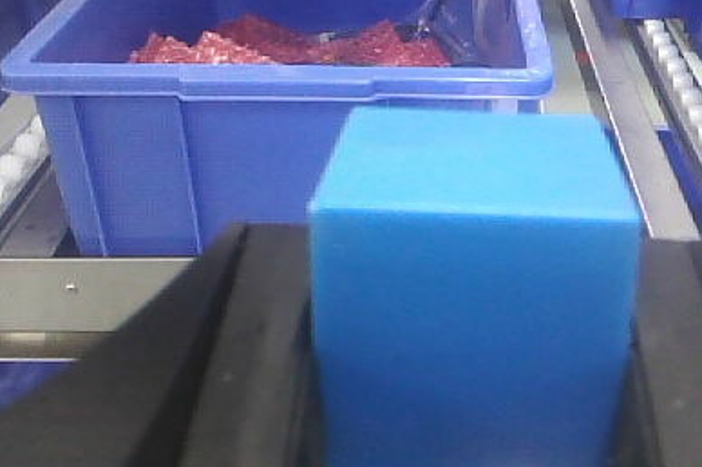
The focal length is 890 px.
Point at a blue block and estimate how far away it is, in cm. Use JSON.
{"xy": [473, 290], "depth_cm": 9.2}
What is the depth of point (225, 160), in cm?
60.4
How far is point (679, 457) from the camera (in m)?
0.08
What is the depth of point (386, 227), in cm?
8.8
